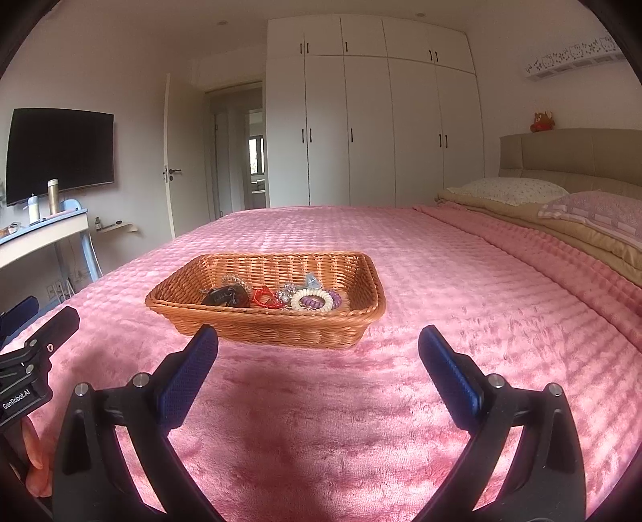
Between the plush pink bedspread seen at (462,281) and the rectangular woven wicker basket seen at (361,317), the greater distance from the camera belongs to the plush pink bedspread.
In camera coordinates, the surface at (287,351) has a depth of 26.1 cm.
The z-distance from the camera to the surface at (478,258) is 53.0 cm.
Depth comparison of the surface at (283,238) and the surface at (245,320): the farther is the surface at (283,238).
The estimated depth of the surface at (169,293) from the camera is 29.3 cm.
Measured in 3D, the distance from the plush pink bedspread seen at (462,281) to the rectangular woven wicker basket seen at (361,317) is 29.9 cm.
